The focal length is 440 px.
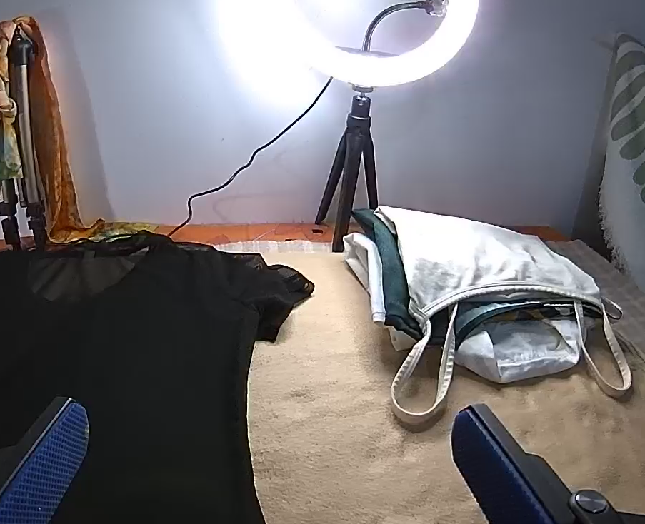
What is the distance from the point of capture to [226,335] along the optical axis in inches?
16.30

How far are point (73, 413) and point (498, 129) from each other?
70.6 cm

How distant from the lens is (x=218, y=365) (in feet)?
1.24

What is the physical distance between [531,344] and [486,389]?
0.236 ft

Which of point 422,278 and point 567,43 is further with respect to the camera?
point 567,43

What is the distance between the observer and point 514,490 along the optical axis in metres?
0.08

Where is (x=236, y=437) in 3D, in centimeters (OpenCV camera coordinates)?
(-6.3, 13.3, 31.2)

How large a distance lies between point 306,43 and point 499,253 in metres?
0.33

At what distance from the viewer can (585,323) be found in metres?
0.43

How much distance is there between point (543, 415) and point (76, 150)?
0.66 meters

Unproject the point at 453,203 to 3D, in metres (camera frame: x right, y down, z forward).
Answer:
(0.216, -0.097, 0.702)

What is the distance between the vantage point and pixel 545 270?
0.47 meters

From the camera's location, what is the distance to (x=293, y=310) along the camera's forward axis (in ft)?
1.53

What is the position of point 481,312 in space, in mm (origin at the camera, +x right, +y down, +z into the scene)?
(154, 46, 406)

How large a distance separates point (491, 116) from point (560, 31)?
0.701ft

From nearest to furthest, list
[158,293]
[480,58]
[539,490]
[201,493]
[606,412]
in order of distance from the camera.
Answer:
[539,490], [201,493], [606,412], [158,293], [480,58]

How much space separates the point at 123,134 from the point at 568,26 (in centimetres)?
73.8

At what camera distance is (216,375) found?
366mm

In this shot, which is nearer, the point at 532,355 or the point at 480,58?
the point at 532,355

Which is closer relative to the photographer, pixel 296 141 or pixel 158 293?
pixel 158 293

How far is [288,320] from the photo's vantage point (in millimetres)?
451

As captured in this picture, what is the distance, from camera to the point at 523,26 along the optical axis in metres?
0.58

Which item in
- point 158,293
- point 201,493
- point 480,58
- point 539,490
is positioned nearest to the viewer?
point 539,490
